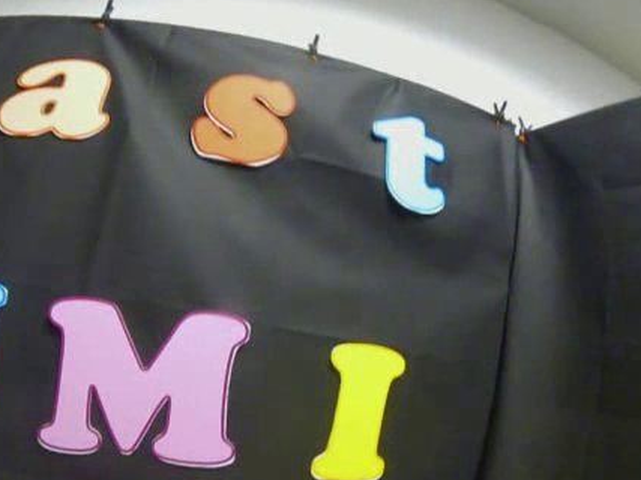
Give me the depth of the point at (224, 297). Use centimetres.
Approximately 83.6 centimeters
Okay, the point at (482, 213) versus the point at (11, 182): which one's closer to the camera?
The point at (11, 182)
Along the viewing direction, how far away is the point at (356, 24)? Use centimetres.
Approximately 123.0 centimeters
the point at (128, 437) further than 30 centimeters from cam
Yep
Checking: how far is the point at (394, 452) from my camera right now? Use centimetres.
Approximately 86.0 centimeters
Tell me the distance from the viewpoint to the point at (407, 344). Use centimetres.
Approximately 92.8 centimeters
